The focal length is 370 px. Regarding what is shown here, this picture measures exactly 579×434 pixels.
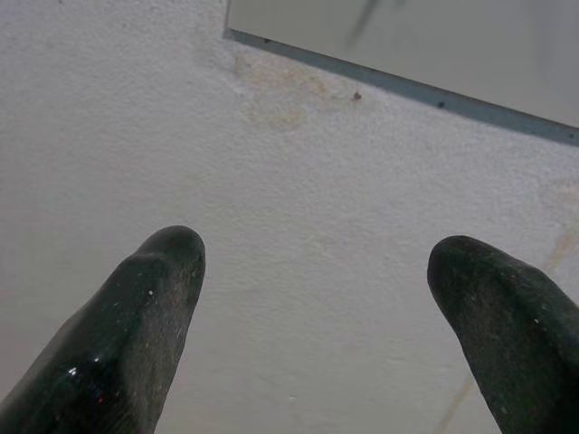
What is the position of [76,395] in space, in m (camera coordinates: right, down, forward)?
(-0.031, 0.026, 0.052)

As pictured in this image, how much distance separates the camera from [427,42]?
0.676ft

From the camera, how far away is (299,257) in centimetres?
28.7

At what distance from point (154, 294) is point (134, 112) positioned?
21.8 cm

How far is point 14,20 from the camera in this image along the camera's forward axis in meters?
0.235

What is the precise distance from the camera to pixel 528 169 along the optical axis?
23.2 centimetres

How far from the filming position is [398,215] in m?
0.259

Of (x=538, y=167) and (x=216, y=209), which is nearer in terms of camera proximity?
(x=538, y=167)

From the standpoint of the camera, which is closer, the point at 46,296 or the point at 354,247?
the point at 354,247

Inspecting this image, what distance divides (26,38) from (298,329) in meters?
0.294

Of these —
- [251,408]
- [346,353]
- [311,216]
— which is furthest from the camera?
[251,408]

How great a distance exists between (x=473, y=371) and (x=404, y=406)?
1.023 feet

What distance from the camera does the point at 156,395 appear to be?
7.2 cm

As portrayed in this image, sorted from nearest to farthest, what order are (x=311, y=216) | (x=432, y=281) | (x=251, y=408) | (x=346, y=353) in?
(x=432, y=281) < (x=311, y=216) < (x=346, y=353) < (x=251, y=408)

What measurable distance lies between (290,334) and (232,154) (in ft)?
0.557

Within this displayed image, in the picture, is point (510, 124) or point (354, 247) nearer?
point (510, 124)

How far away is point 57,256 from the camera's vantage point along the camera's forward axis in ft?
1.058

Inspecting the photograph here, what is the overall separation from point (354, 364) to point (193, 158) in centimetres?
23.0

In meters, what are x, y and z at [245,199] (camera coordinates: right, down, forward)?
(-0.035, -0.010, 0.270)

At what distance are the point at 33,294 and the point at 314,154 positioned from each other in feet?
1.009

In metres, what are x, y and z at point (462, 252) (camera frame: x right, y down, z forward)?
(0.042, 0.010, 0.090)

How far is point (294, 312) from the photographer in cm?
31.4

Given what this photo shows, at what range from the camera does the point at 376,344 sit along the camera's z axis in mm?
318
